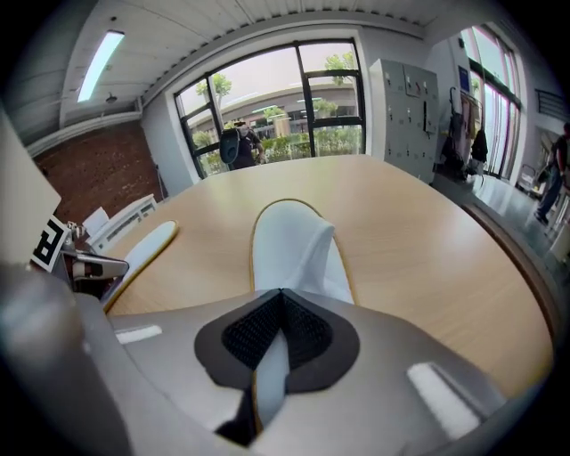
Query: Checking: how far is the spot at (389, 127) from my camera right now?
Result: 112.0 centimeters
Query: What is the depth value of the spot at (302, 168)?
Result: 45.7 centimeters
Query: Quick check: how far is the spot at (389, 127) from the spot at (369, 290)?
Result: 195.0 centimeters
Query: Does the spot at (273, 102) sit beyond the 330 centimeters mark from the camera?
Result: No
